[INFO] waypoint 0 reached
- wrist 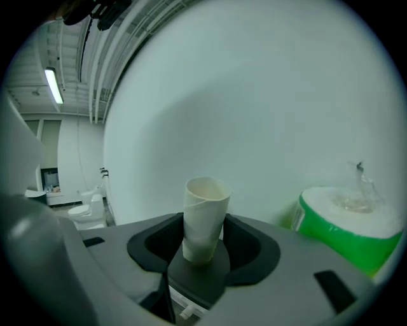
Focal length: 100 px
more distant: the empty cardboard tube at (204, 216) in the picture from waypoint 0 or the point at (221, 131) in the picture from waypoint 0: the point at (221, 131) in the picture from waypoint 0
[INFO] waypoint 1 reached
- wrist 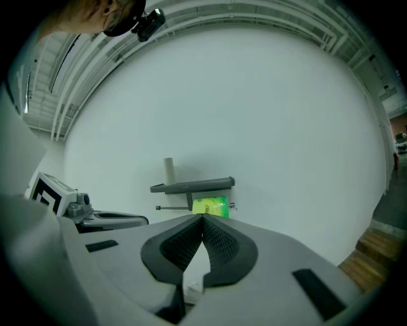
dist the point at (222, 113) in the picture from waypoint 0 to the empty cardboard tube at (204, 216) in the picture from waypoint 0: 13 centimeters
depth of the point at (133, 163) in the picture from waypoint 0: 29 centimeters
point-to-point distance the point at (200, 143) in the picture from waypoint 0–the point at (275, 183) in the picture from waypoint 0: 11 centimeters
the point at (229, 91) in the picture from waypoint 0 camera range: 11 centimeters
